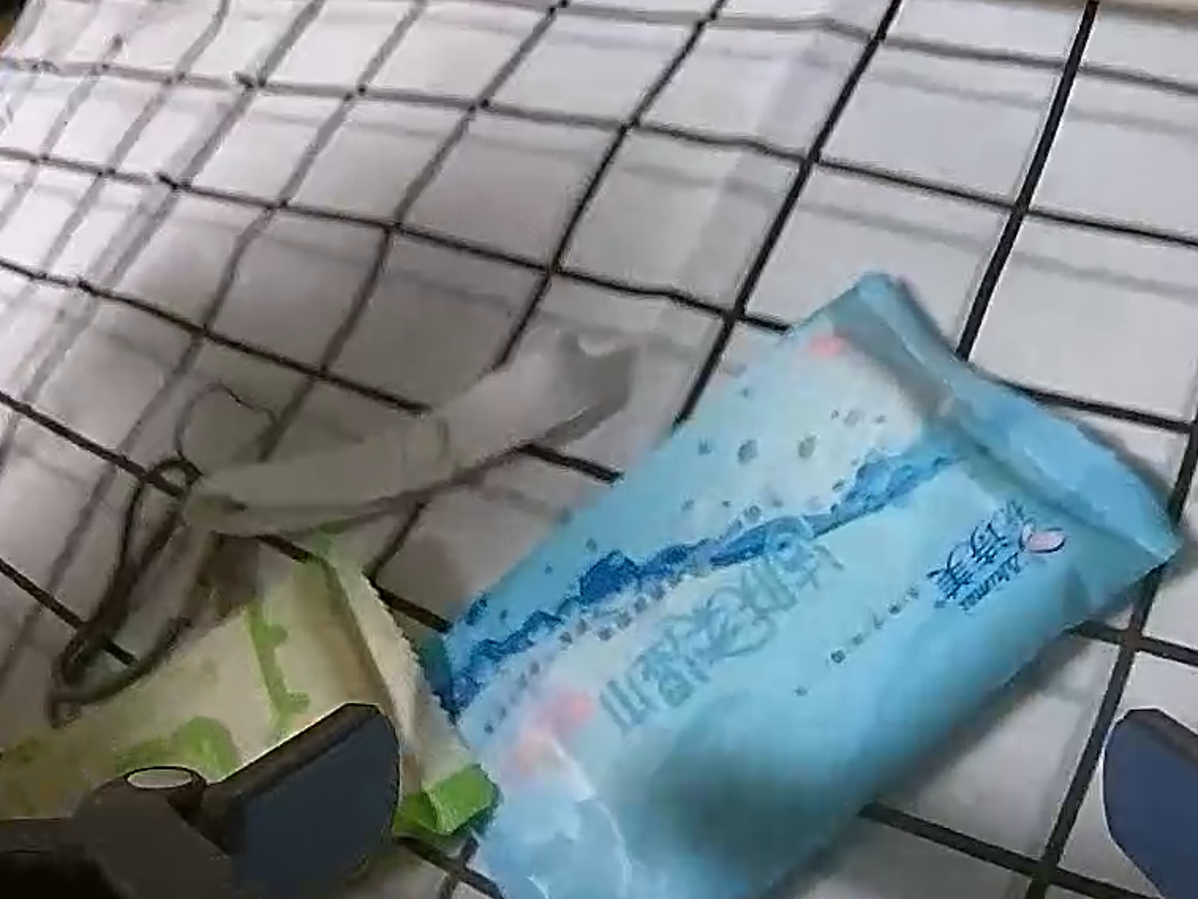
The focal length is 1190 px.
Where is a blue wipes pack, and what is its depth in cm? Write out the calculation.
Location: (865, 533)
Edges: (482, 868), (1029, 399)
Size in the image = √((1029 - 482)² + (868 - 399)²) = 721 px
True size ≈ 12.5 cm
Distance from the camera = focal length × true size / size in the image = 1190 × 12.5 / 721 = 20.6 cm
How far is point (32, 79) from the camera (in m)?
0.38
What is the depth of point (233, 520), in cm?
23.6
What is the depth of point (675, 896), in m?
0.17
